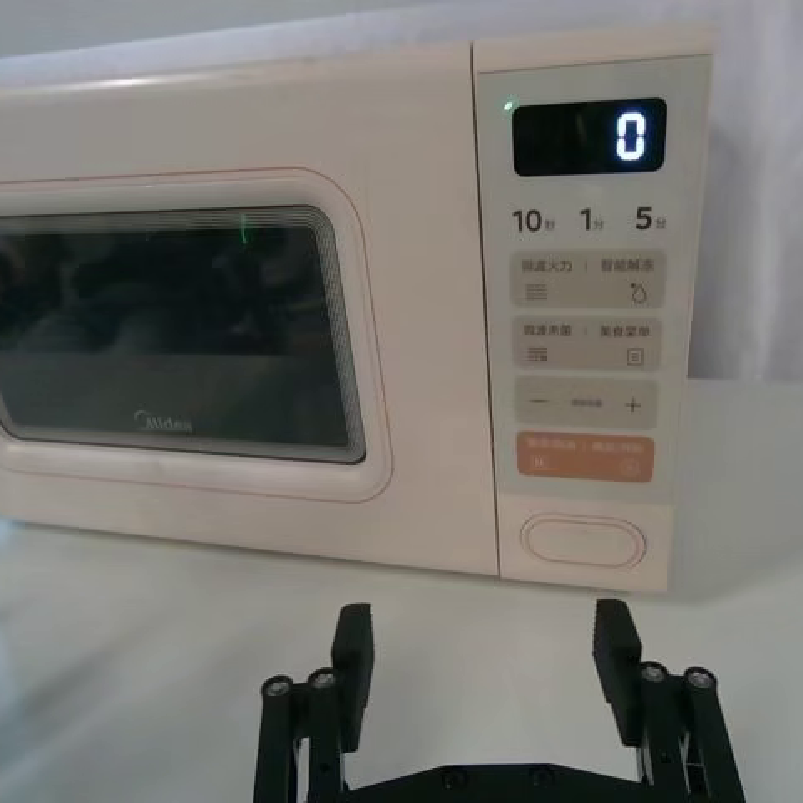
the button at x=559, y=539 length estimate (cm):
5.7
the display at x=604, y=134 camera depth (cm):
23.1
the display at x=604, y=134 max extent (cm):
5.2
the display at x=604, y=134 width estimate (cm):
2.3
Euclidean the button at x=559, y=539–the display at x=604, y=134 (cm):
18.0
